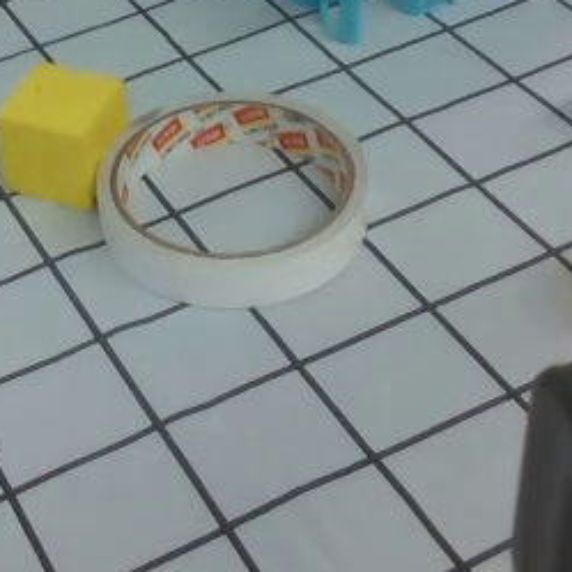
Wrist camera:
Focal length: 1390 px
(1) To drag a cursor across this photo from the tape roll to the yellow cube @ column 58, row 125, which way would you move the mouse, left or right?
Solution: left
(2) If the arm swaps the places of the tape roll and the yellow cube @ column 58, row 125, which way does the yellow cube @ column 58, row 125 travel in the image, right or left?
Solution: right
